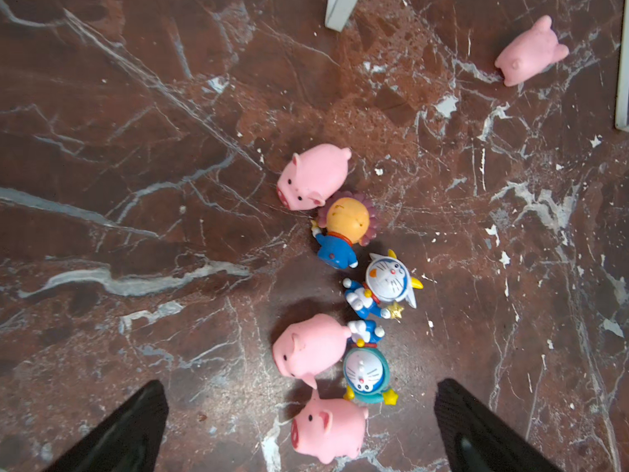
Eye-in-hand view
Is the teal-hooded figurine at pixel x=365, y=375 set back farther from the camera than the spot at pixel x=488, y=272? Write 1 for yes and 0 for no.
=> 0
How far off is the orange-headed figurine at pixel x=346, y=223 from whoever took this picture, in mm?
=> It's 173 millimetres away.
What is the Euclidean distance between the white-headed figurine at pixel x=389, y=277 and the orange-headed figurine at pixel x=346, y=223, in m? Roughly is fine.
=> ~0.04 metres
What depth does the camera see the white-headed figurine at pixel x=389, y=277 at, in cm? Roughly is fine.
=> It's about 18 centimetres away.
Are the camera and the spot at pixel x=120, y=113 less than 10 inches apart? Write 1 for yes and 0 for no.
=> 1
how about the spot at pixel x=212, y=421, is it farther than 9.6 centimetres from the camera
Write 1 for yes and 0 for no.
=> 1
